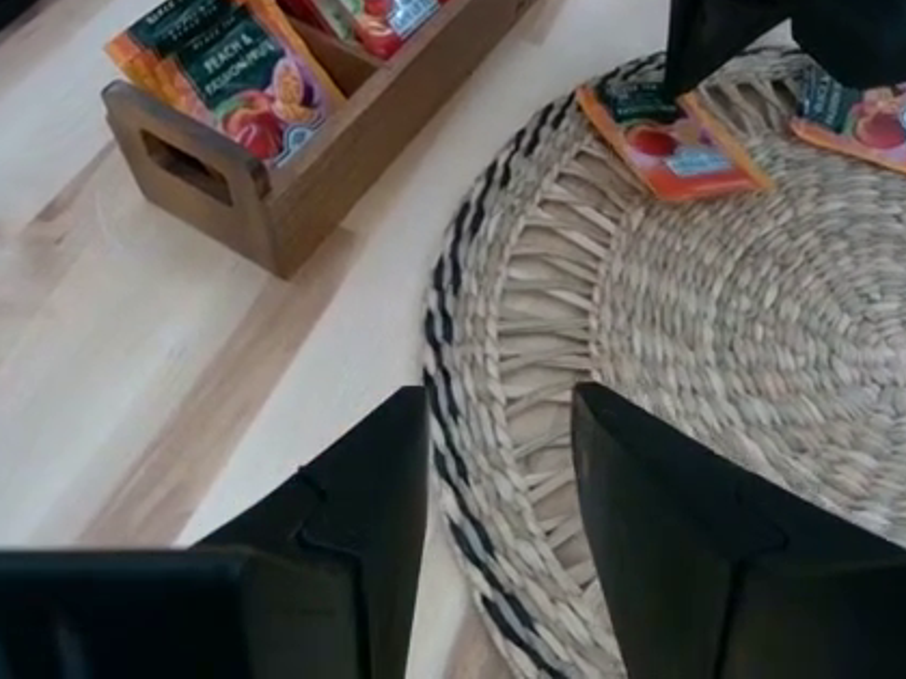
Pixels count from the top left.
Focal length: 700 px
The remaining forward travel before the fingers are even with the wooden divided tray located at <272, 214> is 148 mm.
For the fingers to line up with the wooden divided tray located at <272, 214>, the hand should shift 71 mm left.
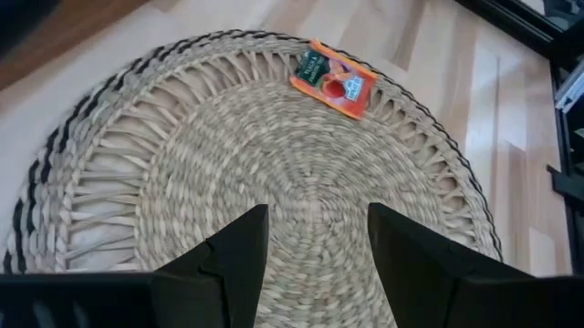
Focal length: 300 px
The remaining forward travel before the fingers are even with the small orange sachet located at <329, 76> is 200 mm.
For the fingers to line up with the small orange sachet located at <329, 76>, the hand should shift 24 mm right.
